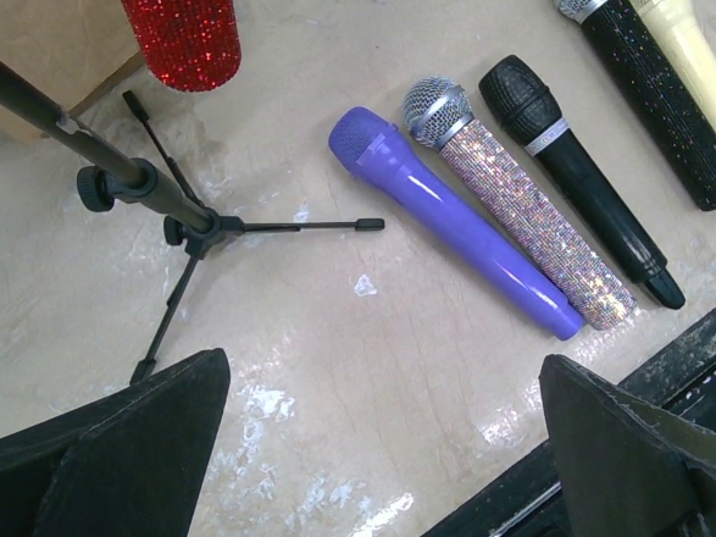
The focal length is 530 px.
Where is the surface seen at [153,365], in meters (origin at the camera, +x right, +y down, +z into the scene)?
(-0.147, 0.070, 0.395)

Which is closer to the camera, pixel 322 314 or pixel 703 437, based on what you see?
pixel 703 437

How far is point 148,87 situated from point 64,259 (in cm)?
14.2

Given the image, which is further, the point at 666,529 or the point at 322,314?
the point at 322,314

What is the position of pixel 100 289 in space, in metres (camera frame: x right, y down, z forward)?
(-0.186, 0.016, 0.402)

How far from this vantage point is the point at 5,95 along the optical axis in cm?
15.9

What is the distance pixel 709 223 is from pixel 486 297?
0.204m

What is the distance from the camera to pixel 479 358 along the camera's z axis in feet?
1.320

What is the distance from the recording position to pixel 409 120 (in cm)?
38.3

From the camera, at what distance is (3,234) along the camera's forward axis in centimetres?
40.4

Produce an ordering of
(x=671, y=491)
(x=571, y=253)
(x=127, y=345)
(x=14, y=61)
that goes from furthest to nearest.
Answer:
(x=127, y=345) → (x=571, y=253) → (x=14, y=61) → (x=671, y=491)

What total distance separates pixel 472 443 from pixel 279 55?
33.7 cm

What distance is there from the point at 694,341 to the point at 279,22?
16.67 inches

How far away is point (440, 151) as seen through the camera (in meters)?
0.388

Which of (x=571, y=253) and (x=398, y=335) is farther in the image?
(x=398, y=335)

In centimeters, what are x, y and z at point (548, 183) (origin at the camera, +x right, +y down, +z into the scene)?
(15.3, -6.8, 40.9)

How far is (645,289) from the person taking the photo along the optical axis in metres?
0.396

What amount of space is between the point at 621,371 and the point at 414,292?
18.1cm

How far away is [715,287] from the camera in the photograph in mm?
411

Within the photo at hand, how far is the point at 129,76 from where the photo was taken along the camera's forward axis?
0.416m

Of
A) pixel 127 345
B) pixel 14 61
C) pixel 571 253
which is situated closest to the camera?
pixel 14 61

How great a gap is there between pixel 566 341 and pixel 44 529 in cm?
39.0

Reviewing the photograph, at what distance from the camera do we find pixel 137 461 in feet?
0.334
